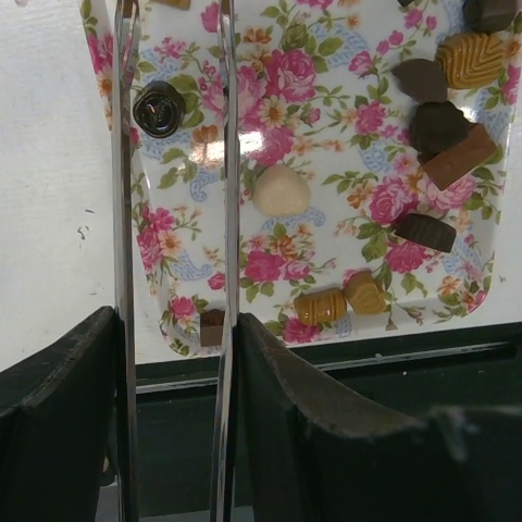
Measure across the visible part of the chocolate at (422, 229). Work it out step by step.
Actual span: about 3.3 cm
Endpoints: (401, 222), (454, 240)
Apparent span = sqrt((454 - 401)^2 + (240 - 222)^2) = 56 px
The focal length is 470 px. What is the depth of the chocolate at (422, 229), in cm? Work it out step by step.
Depth = focal length * actual span / apparent span = 470 * 3.3 / 56 = 27.7 cm
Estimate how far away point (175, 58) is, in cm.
24.6
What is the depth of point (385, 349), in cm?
35.0
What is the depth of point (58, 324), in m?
0.330
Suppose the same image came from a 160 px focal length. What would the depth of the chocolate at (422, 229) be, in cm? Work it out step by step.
Depth = focal length * actual span / apparent span = 160 * 3.3 / 56 = 9.4 cm
